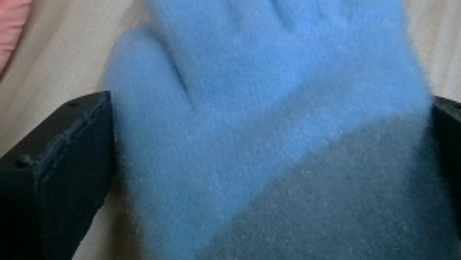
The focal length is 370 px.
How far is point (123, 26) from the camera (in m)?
0.119
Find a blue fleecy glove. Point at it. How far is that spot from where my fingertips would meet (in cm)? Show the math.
Where the fingertips would meet: at (258, 113), depth ≈ 11.4 cm
Blue fleecy glove: at (265, 82), depth ≈ 8.8 cm
Ahead = object depth - fingertip depth = 8.8 - 11.4 = -2.6 cm
Right of the fingertips ≈ -0.1 cm
Down from the fingertips ≈ -0.9 cm
Straight-line distance = sqrt(ahead^2 + right^2 + down^2) = sqrt((-2.6)^2 + (-0.1)^2 + (-0.9)^2) = 2.8 cm
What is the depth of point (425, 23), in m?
0.125
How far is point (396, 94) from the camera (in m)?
0.089
